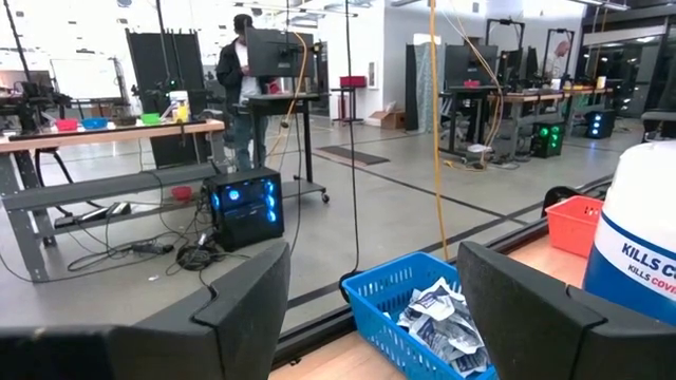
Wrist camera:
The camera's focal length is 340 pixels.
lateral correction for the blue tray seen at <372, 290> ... right
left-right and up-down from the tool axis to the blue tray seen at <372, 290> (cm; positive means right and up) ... 2.1, -15.7
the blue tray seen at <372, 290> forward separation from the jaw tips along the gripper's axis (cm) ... 19.8
